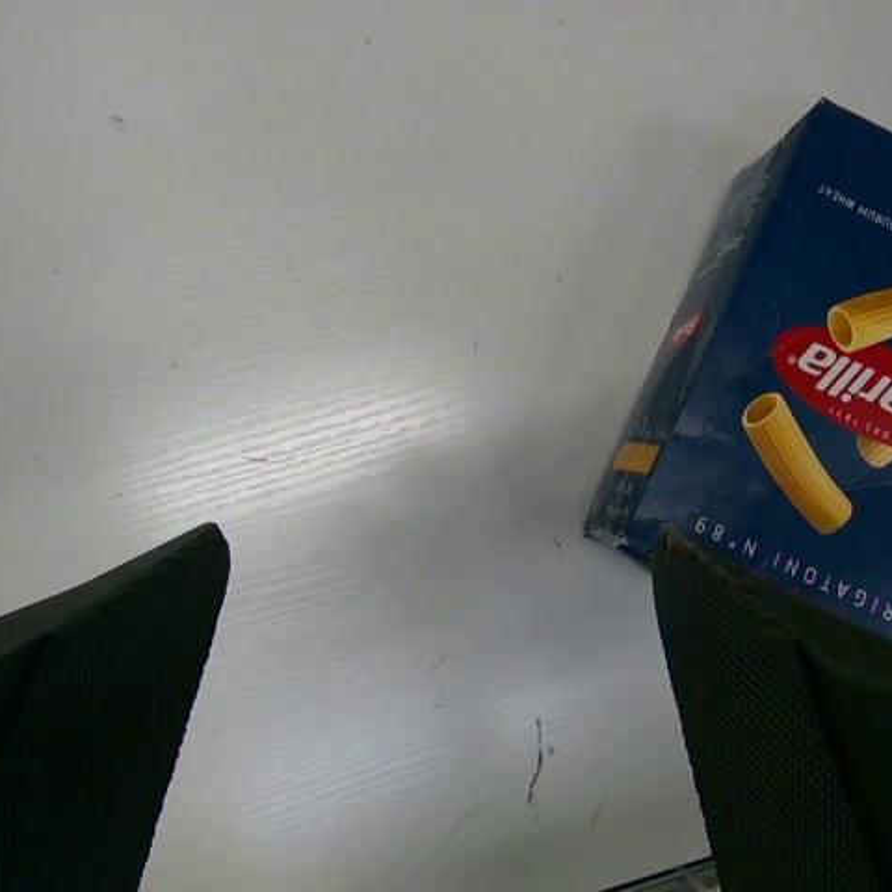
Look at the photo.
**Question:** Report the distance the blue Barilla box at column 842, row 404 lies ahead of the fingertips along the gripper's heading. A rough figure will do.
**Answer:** Around 12 cm.

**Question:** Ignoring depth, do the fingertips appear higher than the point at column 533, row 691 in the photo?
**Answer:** Yes.

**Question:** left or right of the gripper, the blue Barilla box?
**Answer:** Right.

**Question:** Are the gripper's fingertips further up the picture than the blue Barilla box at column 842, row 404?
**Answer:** No.

